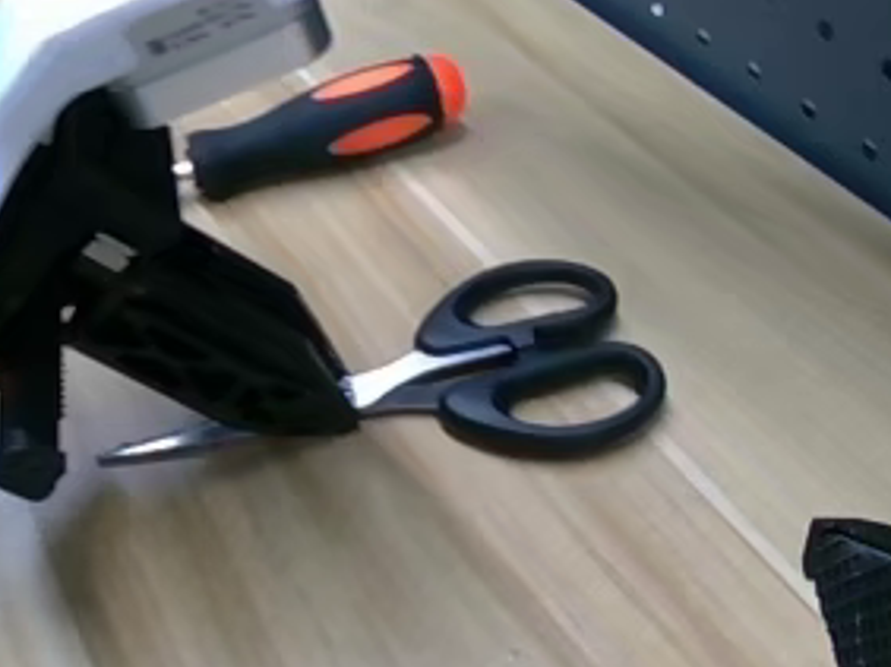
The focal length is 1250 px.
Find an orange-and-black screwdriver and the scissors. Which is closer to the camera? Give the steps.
Orange-and-black screwdriver: pixel (390, 105), depth: about 36.8 cm
Scissors: pixel (466, 374), depth: about 30.8 cm
Depths: 30.8 < 36.8
Closer to the camera: scissors
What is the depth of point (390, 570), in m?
0.272
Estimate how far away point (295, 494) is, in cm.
29.1
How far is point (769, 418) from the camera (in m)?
0.286
